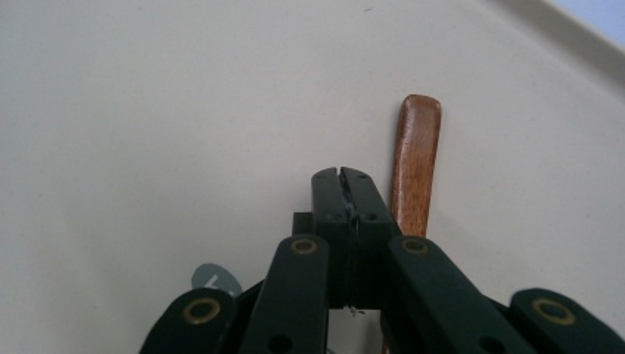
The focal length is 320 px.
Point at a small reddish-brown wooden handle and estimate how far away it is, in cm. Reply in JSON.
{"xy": [417, 155], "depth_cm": 12.9}
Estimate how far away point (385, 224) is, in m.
0.077
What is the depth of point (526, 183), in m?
0.125
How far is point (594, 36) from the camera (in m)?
0.132
